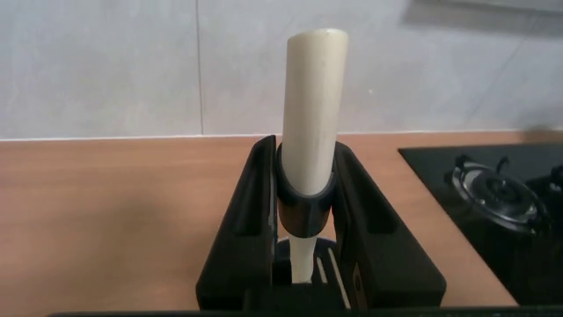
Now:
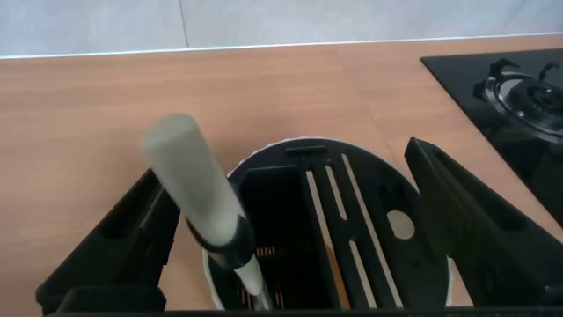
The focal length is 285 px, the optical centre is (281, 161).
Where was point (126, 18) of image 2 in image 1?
[152, 111]
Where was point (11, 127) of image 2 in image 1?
[48, 203]
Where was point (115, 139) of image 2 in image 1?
[136, 217]
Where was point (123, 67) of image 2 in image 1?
[145, 151]
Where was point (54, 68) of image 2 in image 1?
[87, 150]
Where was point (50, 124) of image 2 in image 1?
[81, 201]
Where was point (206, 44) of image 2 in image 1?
[216, 132]
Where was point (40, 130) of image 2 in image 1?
[72, 207]
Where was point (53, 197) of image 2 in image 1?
[79, 270]
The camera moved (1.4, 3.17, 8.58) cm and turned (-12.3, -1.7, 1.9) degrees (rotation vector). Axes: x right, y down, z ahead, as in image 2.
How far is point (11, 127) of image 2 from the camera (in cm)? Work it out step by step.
Same point in image 1: (48, 203)
Lens distortion: too large to triangulate
Depth by eye ≈ 42.0 cm
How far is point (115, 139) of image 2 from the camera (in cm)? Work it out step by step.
Same point in image 1: (136, 217)
Lens distortion: small
With the camera's turn undone = (136, 217) rotated by (12.3, 1.7, -1.9) degrees = (150, 159)
Disparity in x = 150 - 115 = 35 px
Pixels from centre = 150 - 281 = -131 px
Depth = (focal length · move right - pixels from centre · move ahead) / disparity = (285 · 1.4 - (-131) · 8.58) / 35 = (399 - (-1123.98)) / 35 = 1522.98 / 35 = 43.5 cm
